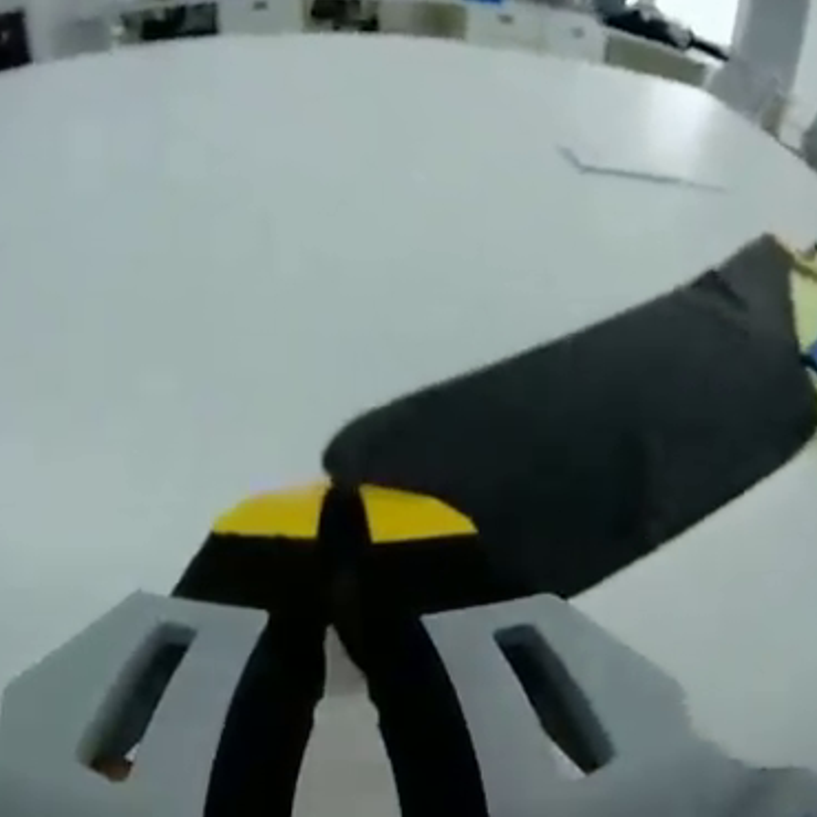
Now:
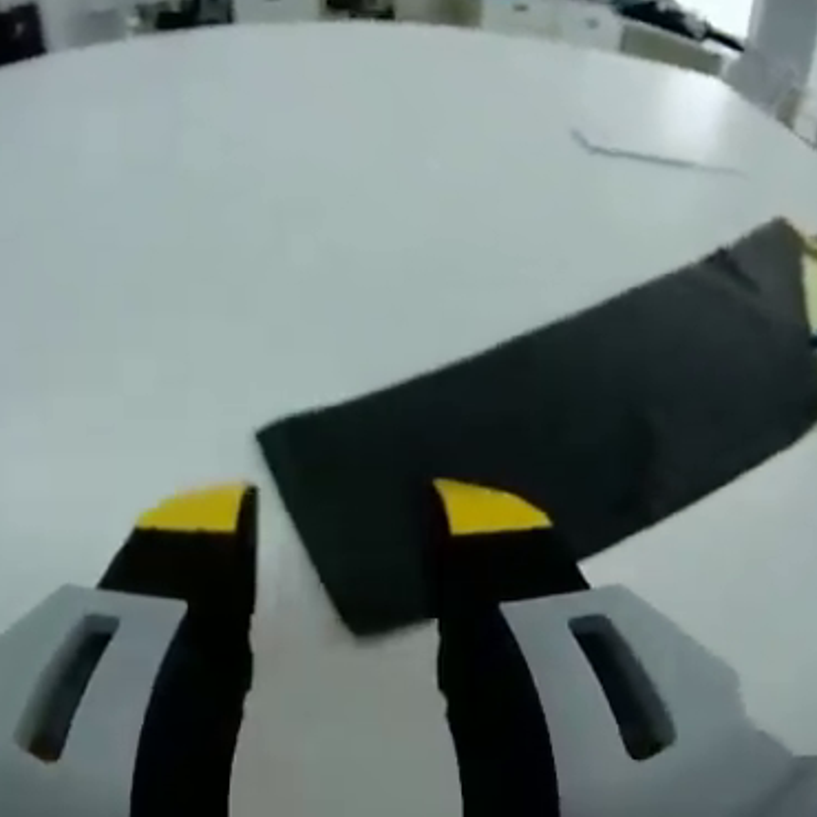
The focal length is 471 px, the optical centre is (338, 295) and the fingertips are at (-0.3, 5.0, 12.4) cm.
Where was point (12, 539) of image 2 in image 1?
[16, 557]
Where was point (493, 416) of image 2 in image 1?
[488, 439]
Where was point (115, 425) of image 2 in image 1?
[116, 442]
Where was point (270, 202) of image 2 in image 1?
[260, 221]
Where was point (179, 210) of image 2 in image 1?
[168, 229]
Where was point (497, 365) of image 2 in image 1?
[490, 385]
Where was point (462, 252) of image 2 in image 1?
[452, 272]
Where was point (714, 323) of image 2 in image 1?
[704, 342]
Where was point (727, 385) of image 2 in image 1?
[719, 406]
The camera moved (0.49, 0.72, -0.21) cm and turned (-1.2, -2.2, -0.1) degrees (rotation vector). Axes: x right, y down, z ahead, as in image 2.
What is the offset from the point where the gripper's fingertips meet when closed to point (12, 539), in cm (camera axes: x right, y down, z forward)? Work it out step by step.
Same point in image 1: (16, 557)
Lens distortion: too large to triangulate
Estimated depth ≈ 13.4 cm
Right of the camera ≈ -12.9 cm
Down from the camera ≈ 9.7 cm
Offset = (right, down, depth) − fingertips = (-12.9, 9.7, 13.4) − (-0.3, 5.0, 12.4) = (-12.6, 4.7, 1.0) cm
Between the fingers? no
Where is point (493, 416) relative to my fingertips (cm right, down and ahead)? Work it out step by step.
Same point in image 1: (488, 439)
Lens distortion: too large to triangulate
Estimated depth ≈ 17.9 cm
Right of the camera ≈ 6.3 cm
Down from the camera ≈ 4.9 cm
Offset = (right, down, depth) − fingertips = (6.3, 4.9, 17.9) − (-0.3, 5.0, 12.4) = (6.6, -0.1, 5.5) cm
Between the fingers? no
